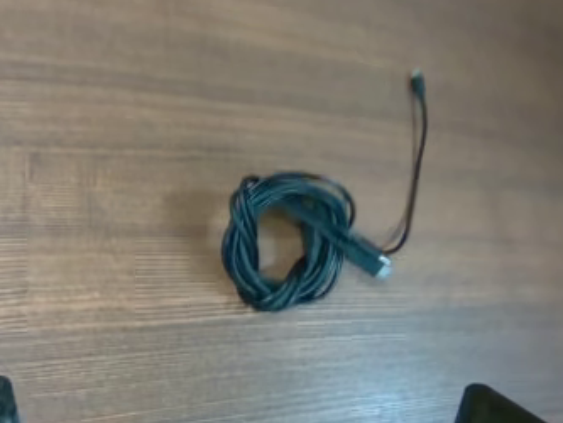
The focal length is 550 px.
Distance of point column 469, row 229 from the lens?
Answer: approx. 18.0 in
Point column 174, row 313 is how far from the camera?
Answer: approx. 12.4 in
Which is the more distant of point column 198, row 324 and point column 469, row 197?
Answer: point column 469, row 197
